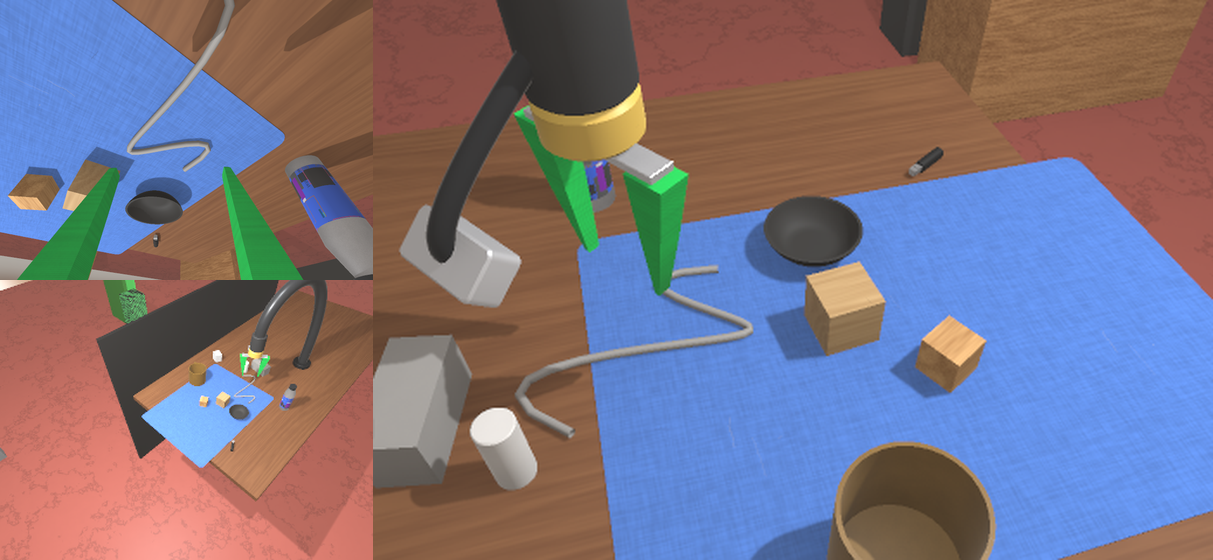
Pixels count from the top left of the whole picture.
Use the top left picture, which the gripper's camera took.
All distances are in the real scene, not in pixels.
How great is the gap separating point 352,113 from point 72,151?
325mm

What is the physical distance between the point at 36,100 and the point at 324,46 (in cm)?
26.7

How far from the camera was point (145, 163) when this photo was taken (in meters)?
0.238

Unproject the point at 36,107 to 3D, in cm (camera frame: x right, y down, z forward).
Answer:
(-15.3, -3.4, 18.0)

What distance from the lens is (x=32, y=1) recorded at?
4.89 inches

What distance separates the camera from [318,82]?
16.5cm

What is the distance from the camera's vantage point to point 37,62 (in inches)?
5.94

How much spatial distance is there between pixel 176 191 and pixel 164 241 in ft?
0.719

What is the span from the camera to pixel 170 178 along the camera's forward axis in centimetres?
26.0

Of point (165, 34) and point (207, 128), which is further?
point (207, 128)

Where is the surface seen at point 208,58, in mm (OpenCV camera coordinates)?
(18, -66, 144)

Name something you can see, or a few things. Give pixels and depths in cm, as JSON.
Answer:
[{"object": "plug", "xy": [155, 241], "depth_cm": 39.2}, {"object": "bowl", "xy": [154, 208], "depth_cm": 30.6}, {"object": "bottle", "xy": [334, 216], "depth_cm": 17.5}, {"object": "cube", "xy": [34, 192], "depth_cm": 23.2}, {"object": "block", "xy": [84, 183], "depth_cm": 21.0}]

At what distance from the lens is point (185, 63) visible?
6.01 inches

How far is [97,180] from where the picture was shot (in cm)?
22.2

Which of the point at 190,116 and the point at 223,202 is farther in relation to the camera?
the point at 223,202

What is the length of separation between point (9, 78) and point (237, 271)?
1.834m

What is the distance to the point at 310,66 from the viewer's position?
155 millimetres

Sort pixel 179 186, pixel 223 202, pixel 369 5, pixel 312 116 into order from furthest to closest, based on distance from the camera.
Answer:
pixel 223 202 → pixel 179 186 → pixel 312 116 → pixel 369 5
